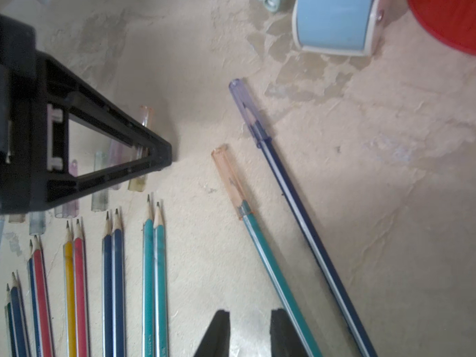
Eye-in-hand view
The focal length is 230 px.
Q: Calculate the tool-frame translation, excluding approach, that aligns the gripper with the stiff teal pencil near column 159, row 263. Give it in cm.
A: 6.4 left, 2.3 down
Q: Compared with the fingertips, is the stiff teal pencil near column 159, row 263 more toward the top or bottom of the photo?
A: top
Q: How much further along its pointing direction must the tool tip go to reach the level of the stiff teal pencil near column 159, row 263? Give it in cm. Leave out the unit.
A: 6.1
